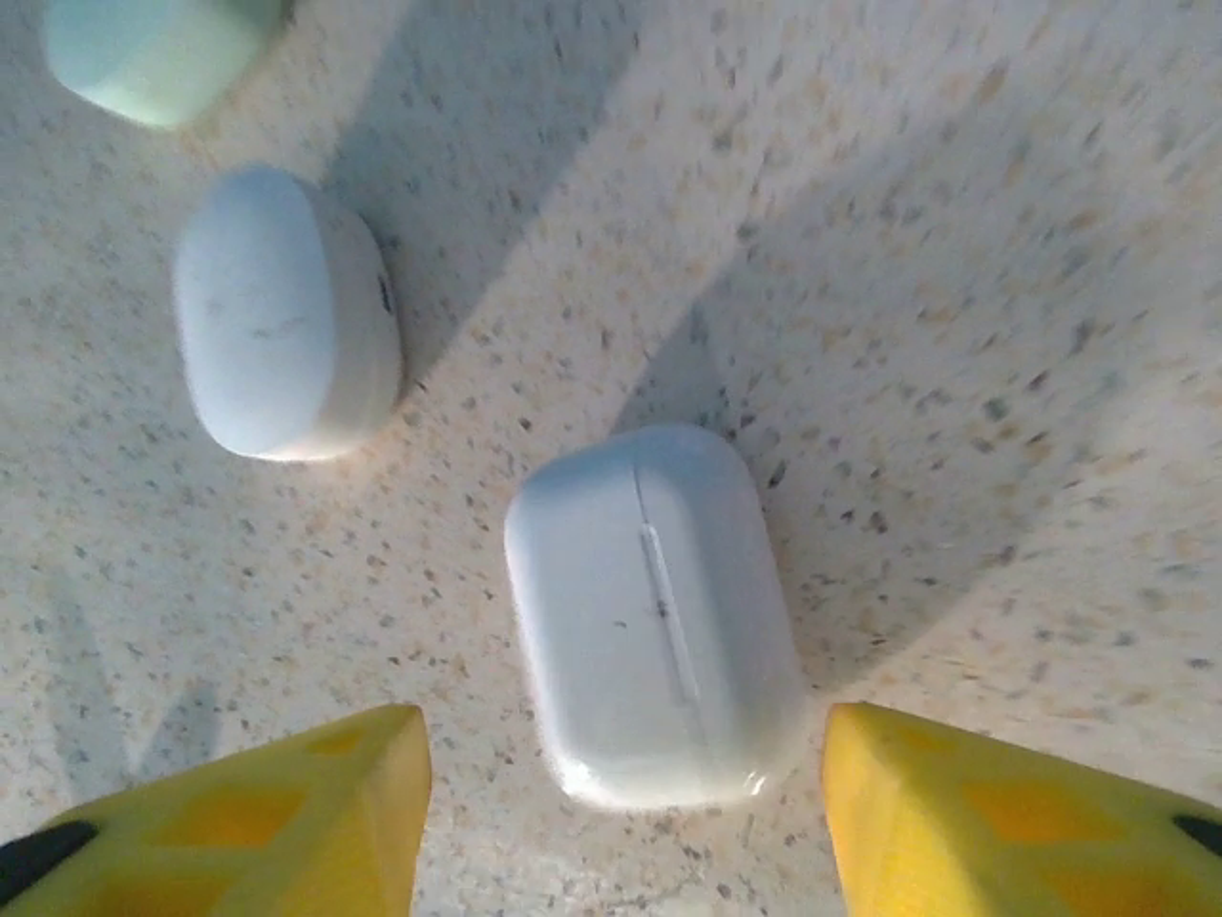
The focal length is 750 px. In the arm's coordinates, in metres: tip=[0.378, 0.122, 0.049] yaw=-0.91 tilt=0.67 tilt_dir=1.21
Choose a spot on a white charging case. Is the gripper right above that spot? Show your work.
White charging case: at (655, 612)
Going straight down, the gripper lands at: (673, 711)
Error right in the image ≈ -0.003 m
Error up in the image ≈ 0.015 m
Image right, in the arm's axes = (cos(yaw), sin(yaw)) = (cos(-0.91), sin(-0.91)) = (0.614, -0.790)
Image up, in the arm's axes = (-sin(yaw), cos(yaw)) = (0.790, 0.614)
Move = error right × image right + error up × image up = -0.003 × (0.614, -0.790) + 0.015 × (0.790, 0.614) = (0.010, 0.012) m
New position = tip + move = (0.378, 0.122) + (0.010, 0.012) = (0.388, 0.134) m
Distance to move = √(0.010² + 0.012²) = 0.016 m
Lined up (within 0.02 m)? 0.016 < 0.02, so yes
